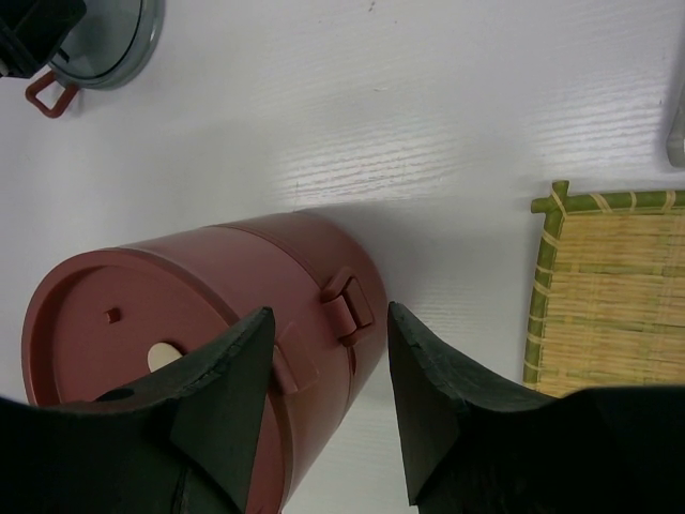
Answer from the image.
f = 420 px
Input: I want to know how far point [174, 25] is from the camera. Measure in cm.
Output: 32 cm
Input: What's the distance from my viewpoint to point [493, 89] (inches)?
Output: 10 in
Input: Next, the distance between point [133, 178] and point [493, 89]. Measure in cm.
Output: 30 cm
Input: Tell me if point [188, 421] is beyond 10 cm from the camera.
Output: nope
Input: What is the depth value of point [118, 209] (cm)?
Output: 38 cm
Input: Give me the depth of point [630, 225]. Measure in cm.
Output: 23 cm
